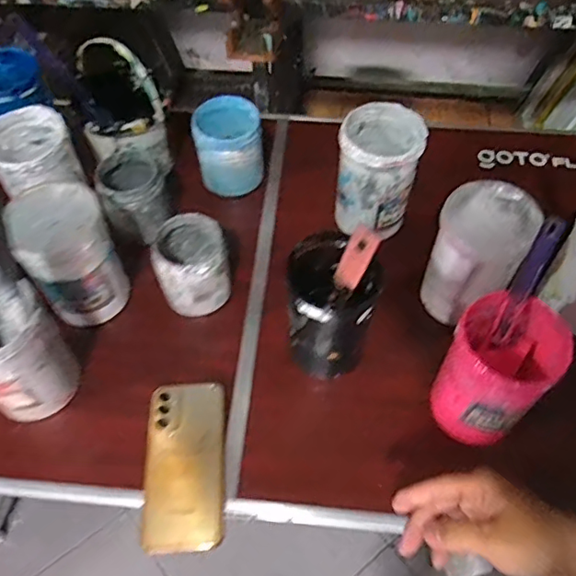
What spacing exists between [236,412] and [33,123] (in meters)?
0.42

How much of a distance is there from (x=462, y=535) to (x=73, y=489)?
0.39m

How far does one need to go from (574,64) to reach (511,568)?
4.246ft

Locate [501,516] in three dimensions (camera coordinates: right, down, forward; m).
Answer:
(0.140, 0.150, 0.362)

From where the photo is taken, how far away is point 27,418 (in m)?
0.59

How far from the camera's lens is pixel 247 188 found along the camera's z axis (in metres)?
0.74

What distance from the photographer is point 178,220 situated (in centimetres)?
62.1

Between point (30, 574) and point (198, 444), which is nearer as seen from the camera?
point (198, 444)

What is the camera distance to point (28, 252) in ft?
1.76

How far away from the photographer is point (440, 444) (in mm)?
586

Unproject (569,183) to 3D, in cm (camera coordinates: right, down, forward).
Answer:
(40.1, -14.9, 78.5)

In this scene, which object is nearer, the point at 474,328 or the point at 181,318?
the point at 474,328

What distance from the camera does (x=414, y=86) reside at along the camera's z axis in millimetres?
1715

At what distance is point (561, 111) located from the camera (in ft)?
4.83

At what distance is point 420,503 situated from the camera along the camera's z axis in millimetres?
415

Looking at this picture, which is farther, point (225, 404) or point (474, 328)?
point (225, 404)

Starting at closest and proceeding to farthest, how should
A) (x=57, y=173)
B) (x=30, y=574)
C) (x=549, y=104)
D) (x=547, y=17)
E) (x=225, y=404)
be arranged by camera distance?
(x=225, y=404) < (x=57, y=173) < (x=547, y=17) < (x=30, y=574) < (x=549, y=104)

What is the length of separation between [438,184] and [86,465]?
0.60 metres

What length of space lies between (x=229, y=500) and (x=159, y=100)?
0.48m

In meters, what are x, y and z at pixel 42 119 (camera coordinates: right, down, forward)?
(-0.292, -0.201, 0.656)

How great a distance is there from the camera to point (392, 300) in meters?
0.78

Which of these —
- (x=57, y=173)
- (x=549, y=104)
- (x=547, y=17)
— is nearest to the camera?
(x=57, y=173)

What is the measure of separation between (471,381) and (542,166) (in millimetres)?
449
